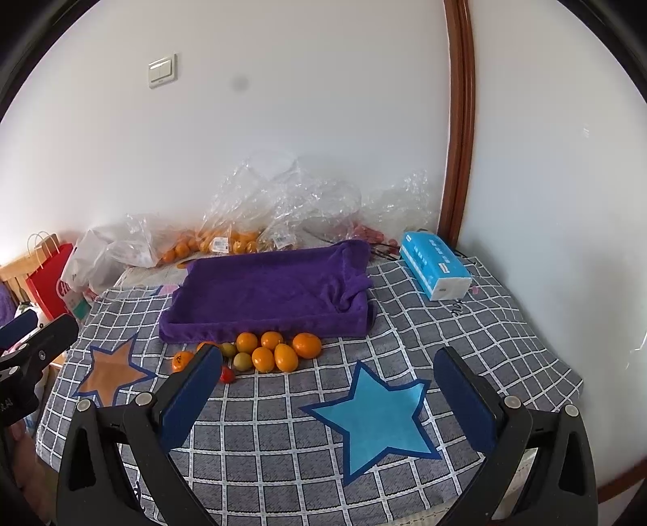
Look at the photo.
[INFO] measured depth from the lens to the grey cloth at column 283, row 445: 23 cm
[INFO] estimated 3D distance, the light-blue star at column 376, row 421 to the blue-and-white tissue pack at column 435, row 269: 27 cm
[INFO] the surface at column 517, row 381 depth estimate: 27 cm
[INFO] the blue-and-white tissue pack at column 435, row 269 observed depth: 41 cm
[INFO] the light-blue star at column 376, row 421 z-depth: 26 cm
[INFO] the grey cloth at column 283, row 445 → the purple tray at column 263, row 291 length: 29 cm
